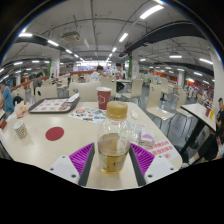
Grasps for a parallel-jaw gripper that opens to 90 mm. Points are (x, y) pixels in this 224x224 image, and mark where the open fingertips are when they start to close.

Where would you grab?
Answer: [[136, 135], [155, 138]]

